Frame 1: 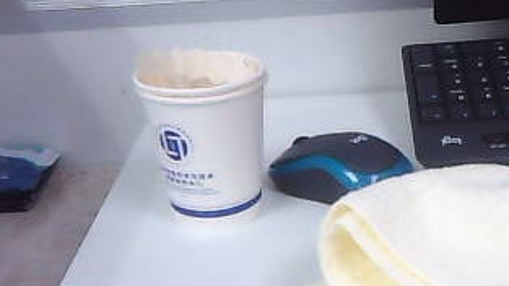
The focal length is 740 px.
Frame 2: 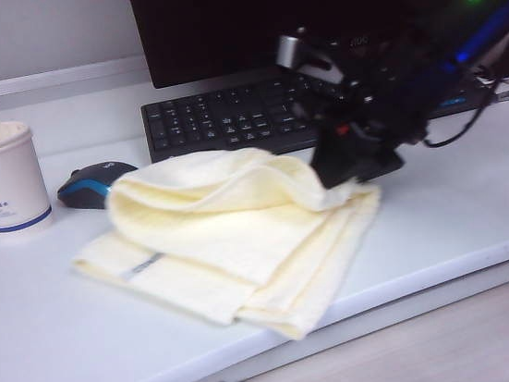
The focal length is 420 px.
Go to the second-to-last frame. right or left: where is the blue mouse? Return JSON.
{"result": "right"}
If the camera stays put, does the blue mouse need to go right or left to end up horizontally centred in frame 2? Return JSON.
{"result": "right"}
